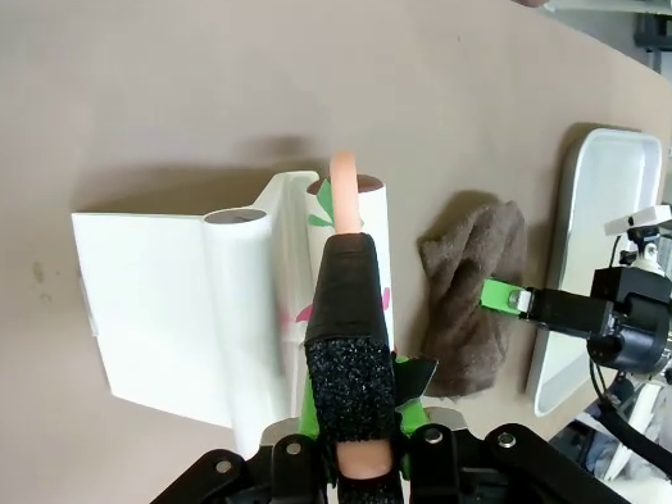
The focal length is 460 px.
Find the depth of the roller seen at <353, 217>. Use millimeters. 168
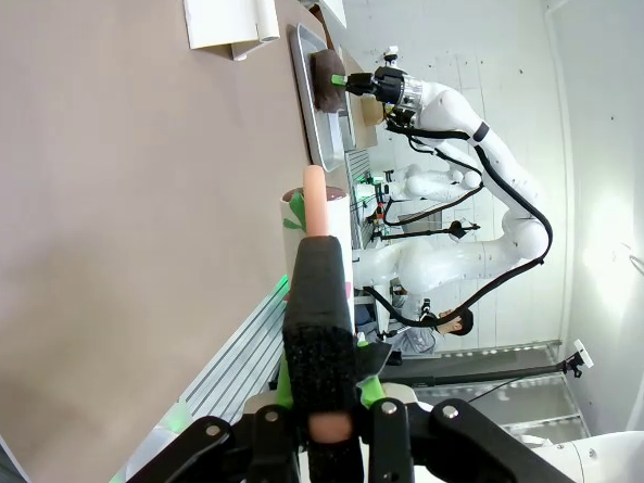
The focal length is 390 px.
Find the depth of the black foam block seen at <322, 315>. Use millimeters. 101
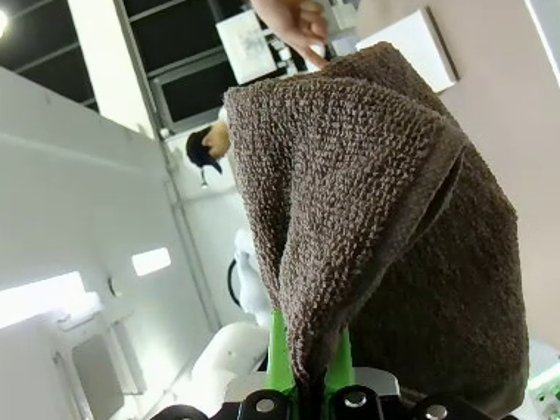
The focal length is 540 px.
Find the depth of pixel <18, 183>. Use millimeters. 2871
